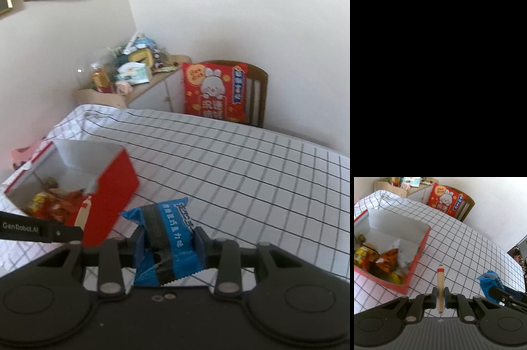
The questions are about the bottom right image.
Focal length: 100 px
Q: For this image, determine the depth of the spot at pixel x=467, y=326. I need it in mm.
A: 50
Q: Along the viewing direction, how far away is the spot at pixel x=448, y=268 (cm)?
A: 37.3
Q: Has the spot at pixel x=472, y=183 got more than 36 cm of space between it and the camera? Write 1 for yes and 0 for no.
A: 1
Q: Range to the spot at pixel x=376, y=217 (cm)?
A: 29.6
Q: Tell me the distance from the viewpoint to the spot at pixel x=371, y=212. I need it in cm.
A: 27.7
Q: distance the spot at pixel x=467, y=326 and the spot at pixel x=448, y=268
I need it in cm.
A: 32.4
